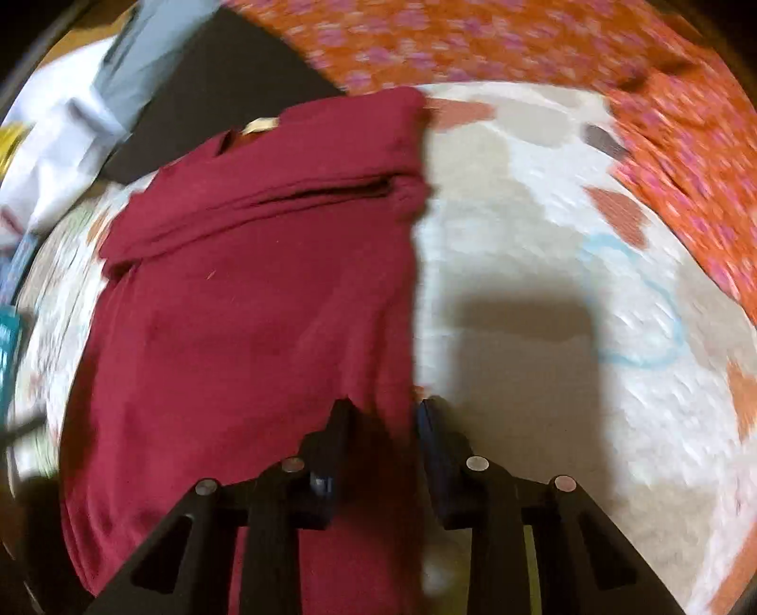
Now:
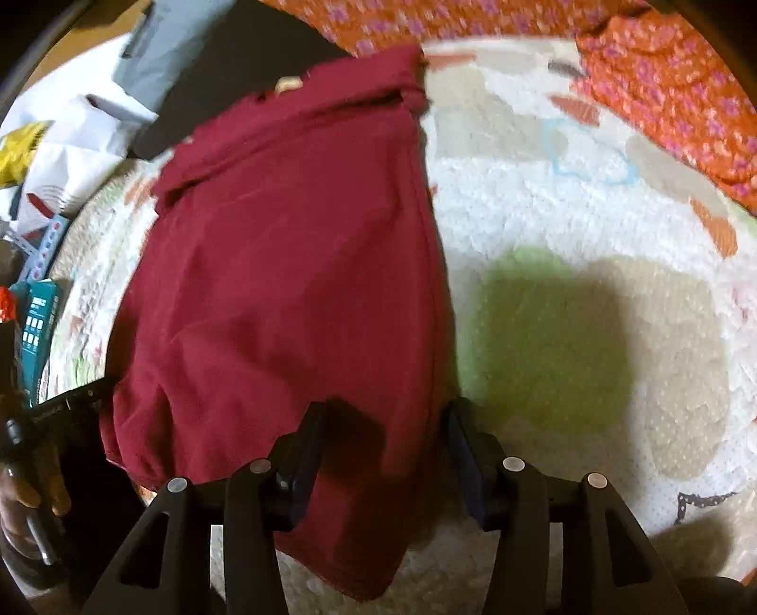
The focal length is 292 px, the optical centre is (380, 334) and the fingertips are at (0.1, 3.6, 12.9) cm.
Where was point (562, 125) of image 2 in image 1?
[606, 248]
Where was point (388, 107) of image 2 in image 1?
[373, 198]
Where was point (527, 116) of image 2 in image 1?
[564, 229]
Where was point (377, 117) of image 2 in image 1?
[358, 212]
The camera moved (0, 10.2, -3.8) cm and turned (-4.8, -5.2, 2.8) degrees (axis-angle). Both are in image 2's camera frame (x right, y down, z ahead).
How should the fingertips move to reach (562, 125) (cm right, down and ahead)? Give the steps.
Same point in image 1: (606, 248)
Lens distortion: too large to triangulate
Depth ~ 16.6 cm
Right of the camera ~ 15.7 cm
Down from the camera ~ -18.1 cm
Offset = (right, down, depth) - fingertips = (15.7, -18.1, 16.6) - (0.1, 3.6, 12.9) = (15.6, -21.7, 3.7) cm
If I closed now, would that point be between the fingertips? no
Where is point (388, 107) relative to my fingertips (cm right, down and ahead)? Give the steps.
Same point in image 1: (373, 198)
Lens distortion: too large to triangulate
Depth ~ 20.0 cm
Right of the camera ~ 0.7 cm
Down from the camera ~ -20.0 cm
Offset = (right, down, depth) - fingertips = (0.7, -20.0, 20.0) - (0.1, 3.6, 12.9) = (0.6, -23.6, 7.1) cm
If I closed now, would that point be between the fingertips? no
